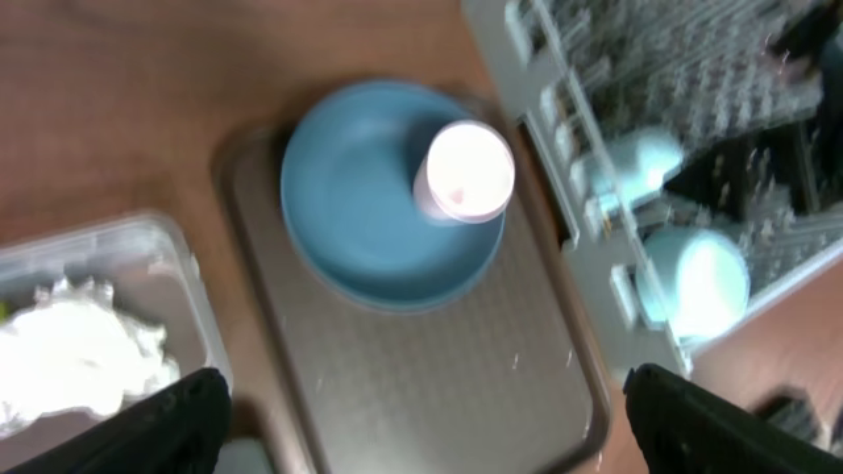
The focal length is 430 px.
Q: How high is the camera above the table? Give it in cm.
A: 39.8 centimetres
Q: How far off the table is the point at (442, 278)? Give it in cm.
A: 2.7 centimetres
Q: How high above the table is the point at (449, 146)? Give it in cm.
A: 8.9 centimetres
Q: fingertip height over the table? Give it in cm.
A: 30.3 centimetres
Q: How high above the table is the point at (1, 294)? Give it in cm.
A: 2.4 centimetres
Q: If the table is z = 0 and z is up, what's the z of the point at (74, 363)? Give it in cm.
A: 5.6 centimetres
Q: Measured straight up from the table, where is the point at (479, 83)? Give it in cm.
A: 0.0 centimetres
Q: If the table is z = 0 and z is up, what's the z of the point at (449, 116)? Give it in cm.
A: 4.0 centimetres
